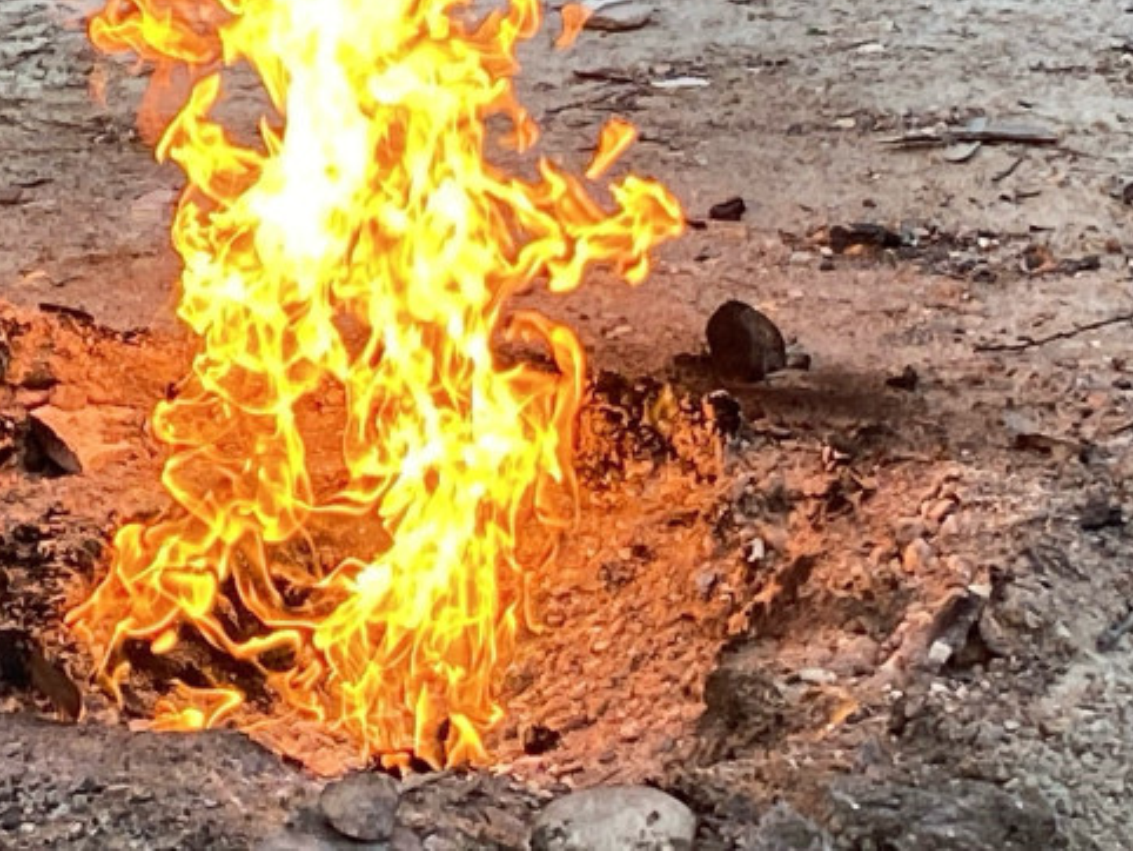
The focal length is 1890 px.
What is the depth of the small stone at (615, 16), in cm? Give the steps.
Edge pixels: (586, 20), (654, 14)
Physical size ≈ 24.4 cm
Size in pixels = √((654 - 586)² + (20 - 14)²) = 68 px
Depth = focal length × physical size / size in pixels = 1890 × 24.4 / 68 = 678.2 cm
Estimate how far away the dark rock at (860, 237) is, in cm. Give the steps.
Edge pixels: (822, 241), (904, 236)
Physical size ≈ 22.2 cm
Size in pixels = √((904 - 822)² + (241 - 236)²) = 82 px
Depth = focal length × physical size / size in pixels = 1890 × 22.2 / 82 = 511.7 cm
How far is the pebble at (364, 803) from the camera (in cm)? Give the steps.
Edge pixels: (317, 807), (400, 807)
Physical size ≈ 13.1 cm
Size in pixels = 400 - 317 = 83 px
Depth = focal length × physical size / size in pixels = 1890 × 13.1 / 83 = 298.3 cm
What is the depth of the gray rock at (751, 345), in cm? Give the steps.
Edge pixels: (705, 340), (785, 340)
Physical size ≈ 18.8 cm
Size in pixels = 785 - 705 = 80 px
Depth = focal length × physical size / size in pixels = 1890 × 18.8 / 80 = 444.1 cm
